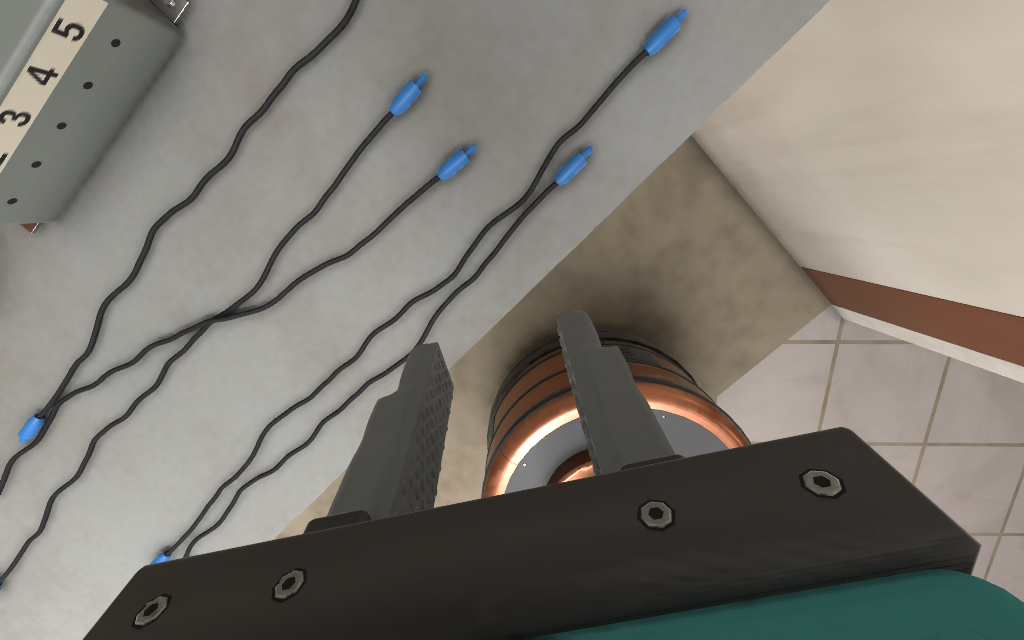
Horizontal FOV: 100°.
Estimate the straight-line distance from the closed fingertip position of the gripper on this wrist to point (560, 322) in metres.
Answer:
0.025

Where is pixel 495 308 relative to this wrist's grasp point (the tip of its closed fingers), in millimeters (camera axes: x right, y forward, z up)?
(-13, 268, 23)

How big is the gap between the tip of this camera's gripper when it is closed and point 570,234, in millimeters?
271

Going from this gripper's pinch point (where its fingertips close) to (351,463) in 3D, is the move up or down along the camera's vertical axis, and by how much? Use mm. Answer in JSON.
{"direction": "down", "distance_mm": 22}

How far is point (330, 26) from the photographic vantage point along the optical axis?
0.358 metres

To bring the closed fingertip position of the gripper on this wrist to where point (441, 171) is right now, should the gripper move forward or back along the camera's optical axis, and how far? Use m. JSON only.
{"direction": "forward", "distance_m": 0.224}

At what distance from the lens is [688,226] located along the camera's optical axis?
1157 millimetres

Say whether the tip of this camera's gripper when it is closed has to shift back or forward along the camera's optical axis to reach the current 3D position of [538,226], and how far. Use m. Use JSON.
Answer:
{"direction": "forward", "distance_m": 0.247}

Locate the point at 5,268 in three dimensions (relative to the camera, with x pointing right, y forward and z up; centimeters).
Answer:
(-49.0, 41.5, 5.0)

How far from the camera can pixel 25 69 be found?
0.285 meters

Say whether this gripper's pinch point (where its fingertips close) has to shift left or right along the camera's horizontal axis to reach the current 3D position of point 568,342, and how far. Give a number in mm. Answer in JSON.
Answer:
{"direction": "right", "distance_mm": 20}

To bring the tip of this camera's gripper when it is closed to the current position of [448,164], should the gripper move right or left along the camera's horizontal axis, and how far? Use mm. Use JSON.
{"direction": "left", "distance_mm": 52}

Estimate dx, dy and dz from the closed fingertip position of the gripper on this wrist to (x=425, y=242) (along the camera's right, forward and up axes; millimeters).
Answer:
(-78, 252, 84)

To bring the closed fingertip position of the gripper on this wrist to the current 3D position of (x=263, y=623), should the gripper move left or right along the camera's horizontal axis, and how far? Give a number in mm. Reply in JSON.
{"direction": "left", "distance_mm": 28}

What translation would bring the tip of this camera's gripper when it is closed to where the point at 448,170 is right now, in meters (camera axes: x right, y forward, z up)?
(-0.052, 0.223, 0.142)

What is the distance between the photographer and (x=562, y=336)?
131 mm

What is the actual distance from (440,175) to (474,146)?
0.039 metres

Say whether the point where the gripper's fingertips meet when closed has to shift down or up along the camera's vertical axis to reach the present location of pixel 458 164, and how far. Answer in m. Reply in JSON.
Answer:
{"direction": "up", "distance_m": 0.147}
